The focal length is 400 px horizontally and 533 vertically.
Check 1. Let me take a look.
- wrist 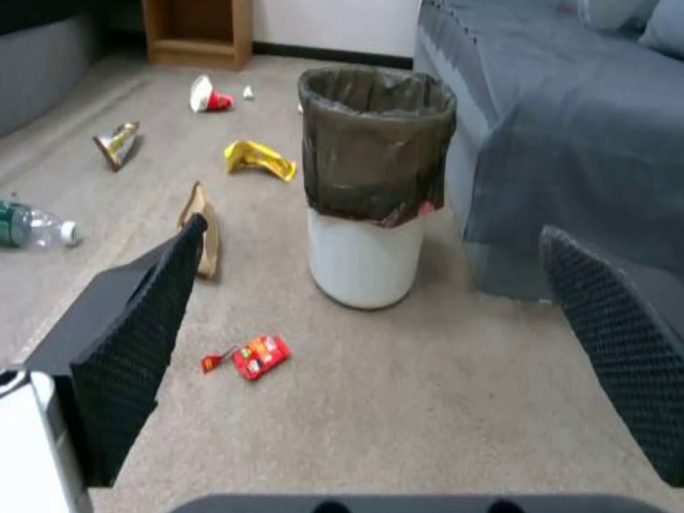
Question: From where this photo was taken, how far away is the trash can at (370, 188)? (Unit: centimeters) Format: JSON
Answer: {"answer_cm": 55.8}

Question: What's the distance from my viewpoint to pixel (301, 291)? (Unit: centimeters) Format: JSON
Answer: {"answer_cm": 68.1}

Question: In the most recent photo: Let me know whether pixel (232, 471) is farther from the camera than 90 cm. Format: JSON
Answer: {"answer": false}

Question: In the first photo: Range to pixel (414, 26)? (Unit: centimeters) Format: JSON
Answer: {"answer_cm": 185.2}

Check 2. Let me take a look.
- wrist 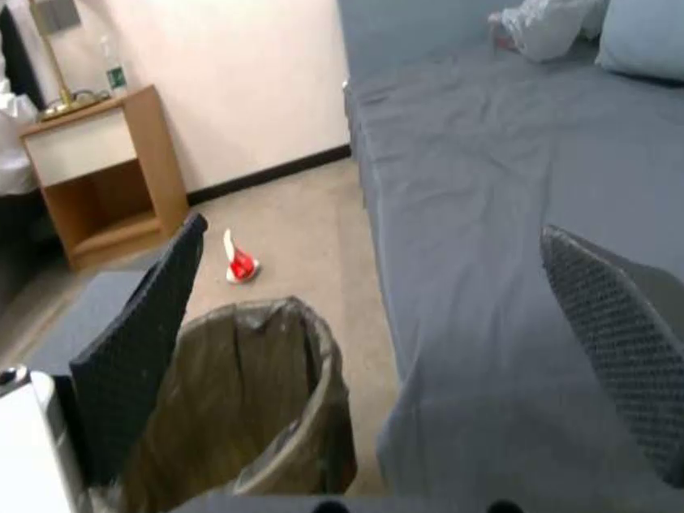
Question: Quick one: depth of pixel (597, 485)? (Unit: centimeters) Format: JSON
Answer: {"answer_cm": 35.2}

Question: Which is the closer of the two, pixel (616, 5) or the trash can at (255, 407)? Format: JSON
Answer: {"answer": "trash can at (255, 407)"}

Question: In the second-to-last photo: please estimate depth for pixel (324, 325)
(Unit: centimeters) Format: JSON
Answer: {"answer_cm": 62.5}

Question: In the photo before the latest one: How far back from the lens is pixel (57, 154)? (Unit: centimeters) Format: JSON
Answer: {"answer_cm": 97.6}

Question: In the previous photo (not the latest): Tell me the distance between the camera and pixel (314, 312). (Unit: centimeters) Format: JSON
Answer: {"answer_cm": 64.6}

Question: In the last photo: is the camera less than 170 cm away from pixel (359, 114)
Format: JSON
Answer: {"answer": true}

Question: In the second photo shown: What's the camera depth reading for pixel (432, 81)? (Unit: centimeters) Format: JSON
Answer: {"answer_cm": 100.7}

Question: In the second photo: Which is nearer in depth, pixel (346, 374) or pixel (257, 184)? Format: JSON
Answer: {"answer": "pixel (346, 374)"}

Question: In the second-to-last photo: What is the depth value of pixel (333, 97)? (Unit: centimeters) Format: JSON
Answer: {"answer_cm": 70.3}

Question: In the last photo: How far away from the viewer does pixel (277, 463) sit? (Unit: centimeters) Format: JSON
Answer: {"answer_cm": 30.7}

